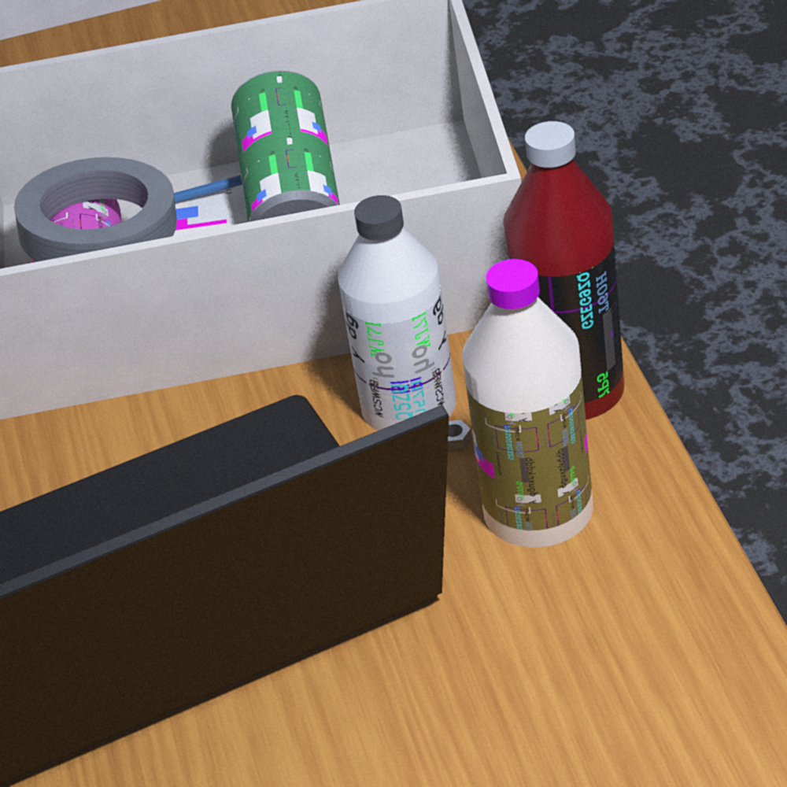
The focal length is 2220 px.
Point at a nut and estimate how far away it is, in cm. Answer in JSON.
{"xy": [461, 437], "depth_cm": 145.0}
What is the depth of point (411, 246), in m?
1.403
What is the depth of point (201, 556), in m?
1.184
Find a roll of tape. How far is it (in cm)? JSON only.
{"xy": [88, 186], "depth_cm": 159.7}
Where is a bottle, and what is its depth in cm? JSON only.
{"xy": [570, 256], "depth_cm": 137.5}
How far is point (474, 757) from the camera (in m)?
1.261
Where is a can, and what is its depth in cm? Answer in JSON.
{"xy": [282, 145], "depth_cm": 156.1}
